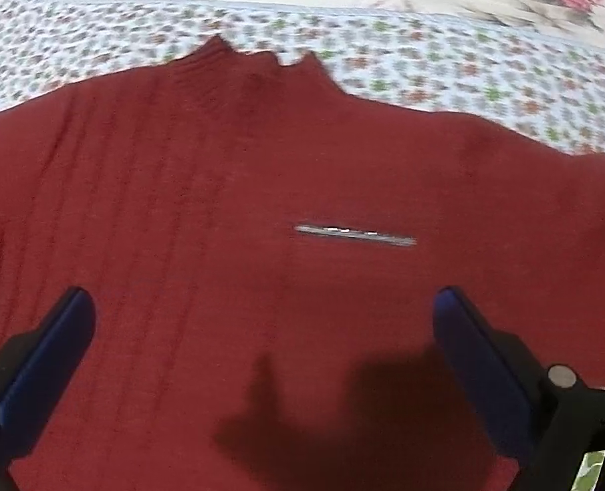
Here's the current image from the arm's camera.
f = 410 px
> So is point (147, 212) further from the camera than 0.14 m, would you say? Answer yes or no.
Yes
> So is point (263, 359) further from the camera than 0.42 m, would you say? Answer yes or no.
No
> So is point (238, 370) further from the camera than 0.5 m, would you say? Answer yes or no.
No
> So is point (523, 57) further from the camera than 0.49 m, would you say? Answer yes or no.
No
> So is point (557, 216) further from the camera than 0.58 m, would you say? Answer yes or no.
No
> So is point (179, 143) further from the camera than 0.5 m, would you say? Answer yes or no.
No
